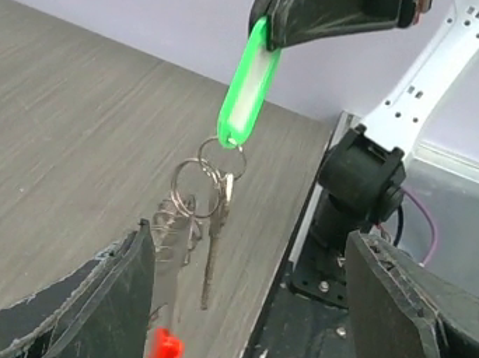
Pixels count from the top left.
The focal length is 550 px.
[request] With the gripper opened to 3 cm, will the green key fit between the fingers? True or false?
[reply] true
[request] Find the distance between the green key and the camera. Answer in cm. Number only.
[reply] 18.6
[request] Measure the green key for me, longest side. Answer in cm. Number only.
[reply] 3.9
